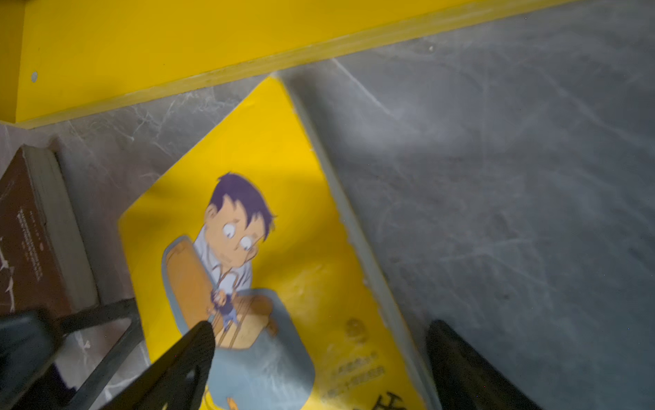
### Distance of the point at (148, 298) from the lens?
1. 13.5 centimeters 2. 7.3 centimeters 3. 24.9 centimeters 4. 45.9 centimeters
1

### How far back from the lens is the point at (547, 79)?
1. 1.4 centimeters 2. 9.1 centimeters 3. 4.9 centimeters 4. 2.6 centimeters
2

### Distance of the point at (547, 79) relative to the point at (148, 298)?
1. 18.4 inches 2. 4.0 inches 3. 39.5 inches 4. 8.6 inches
4

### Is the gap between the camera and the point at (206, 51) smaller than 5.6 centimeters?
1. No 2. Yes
1

